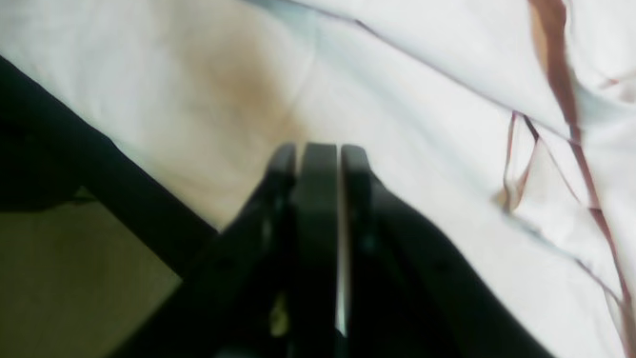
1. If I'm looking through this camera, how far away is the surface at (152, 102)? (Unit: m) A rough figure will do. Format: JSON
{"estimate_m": 0.25}
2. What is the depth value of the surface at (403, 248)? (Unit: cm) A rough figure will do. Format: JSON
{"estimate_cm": 9}
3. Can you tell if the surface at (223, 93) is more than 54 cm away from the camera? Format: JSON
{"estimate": false}
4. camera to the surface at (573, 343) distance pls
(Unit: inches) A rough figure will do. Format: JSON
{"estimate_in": 7}
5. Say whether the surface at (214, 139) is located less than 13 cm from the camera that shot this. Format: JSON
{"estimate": false}
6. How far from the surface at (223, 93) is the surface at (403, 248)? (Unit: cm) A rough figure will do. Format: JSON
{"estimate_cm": 17}
